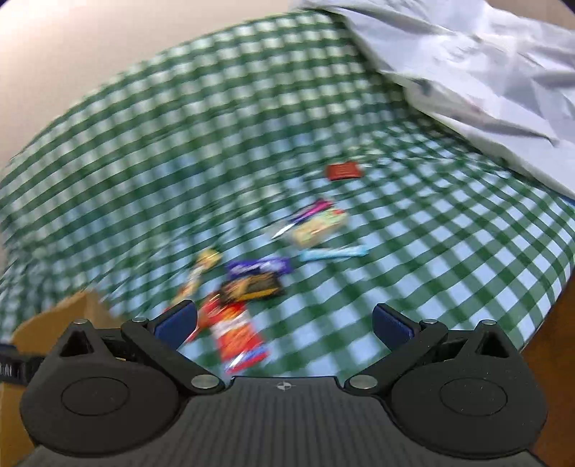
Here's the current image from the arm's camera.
Could you check which is nearer to the camera, point (249, 209) or the red packet near (236, 330)? Answer: From the camera's viewpoint, the closer of point (249, 209) and the red packet near (236, 330) is the red packet near (236, 330).
How far does the camera sit from point (247, 14), in mm? Answer: The depth of point (247, 14) is 572mm.
Is the camera more than 250mm away from point (440, 150)? Return a boolean. Answer: True
Give me the depth of point (212, 352). Measure in mm. Answer: The distance from the camera to point (212, 352) is 370mm.
How far is point (234, 38) from me, looking through this camera, in mm? Answer: The distance from the camera to point (234, 38) is 526mm.
Checking: how far is point (223, 115) from my camera right now, in mm? Answer: From the viewpoint of this photo, point (223, 115) is 582mm away.
